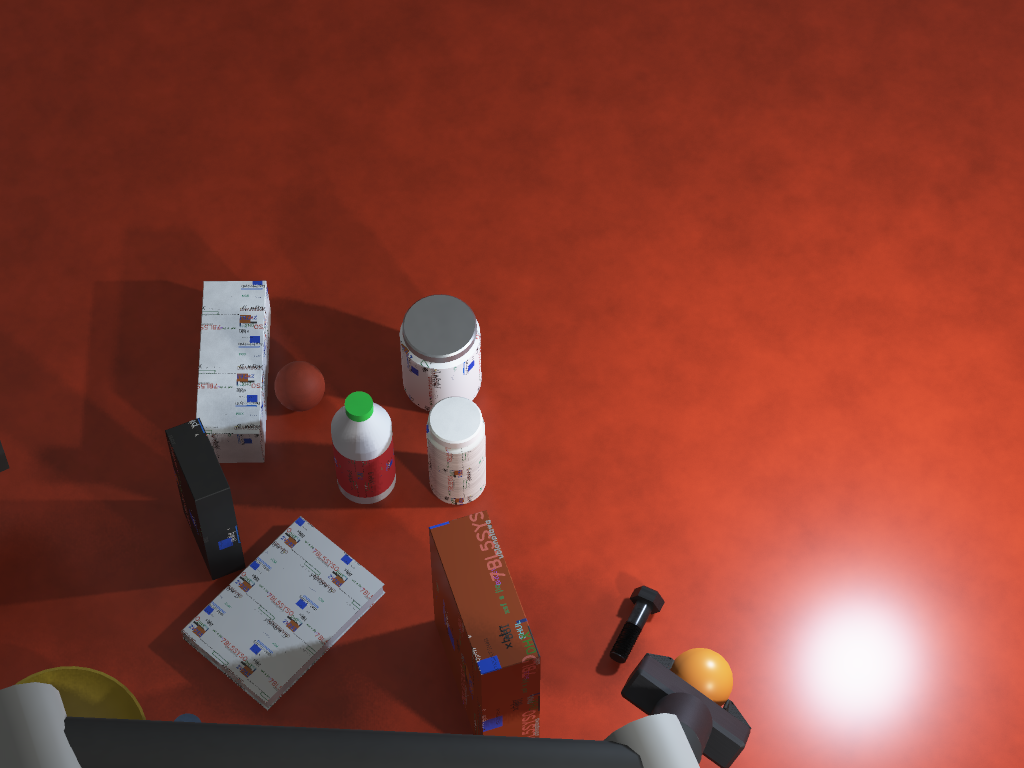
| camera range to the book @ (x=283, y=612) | 9.6 ft |
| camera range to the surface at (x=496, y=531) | 9.8 ft |
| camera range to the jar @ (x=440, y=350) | 9.7 ft |
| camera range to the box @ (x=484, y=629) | 8.8 ft |
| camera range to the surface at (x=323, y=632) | 9.5 ft |
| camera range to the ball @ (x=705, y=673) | 8.9 ft |
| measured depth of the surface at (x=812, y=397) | 10.1 ft |
